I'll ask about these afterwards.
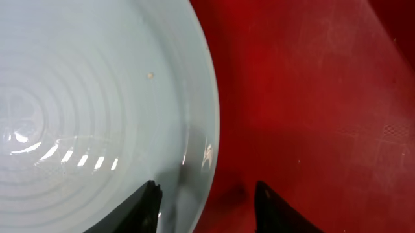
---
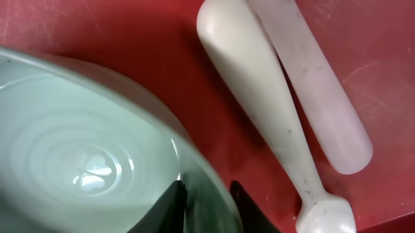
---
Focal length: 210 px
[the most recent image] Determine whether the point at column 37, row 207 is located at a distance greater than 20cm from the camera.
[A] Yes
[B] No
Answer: B
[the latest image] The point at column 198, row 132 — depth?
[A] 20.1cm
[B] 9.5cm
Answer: B
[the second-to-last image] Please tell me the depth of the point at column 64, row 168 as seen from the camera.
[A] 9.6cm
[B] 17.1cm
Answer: A
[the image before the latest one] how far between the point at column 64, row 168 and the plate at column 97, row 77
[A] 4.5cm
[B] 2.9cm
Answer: A
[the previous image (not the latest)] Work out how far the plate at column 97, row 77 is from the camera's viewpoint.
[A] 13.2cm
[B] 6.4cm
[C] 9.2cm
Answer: C
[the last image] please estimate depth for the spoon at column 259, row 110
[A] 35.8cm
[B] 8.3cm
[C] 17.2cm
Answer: B
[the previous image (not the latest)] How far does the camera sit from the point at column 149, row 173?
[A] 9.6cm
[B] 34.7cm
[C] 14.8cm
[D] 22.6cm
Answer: A
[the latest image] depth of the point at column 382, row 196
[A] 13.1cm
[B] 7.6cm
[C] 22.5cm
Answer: A
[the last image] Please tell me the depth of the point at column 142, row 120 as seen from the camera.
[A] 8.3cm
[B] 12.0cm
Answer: A
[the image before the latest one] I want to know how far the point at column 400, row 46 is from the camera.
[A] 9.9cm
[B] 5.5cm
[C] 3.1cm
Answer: A
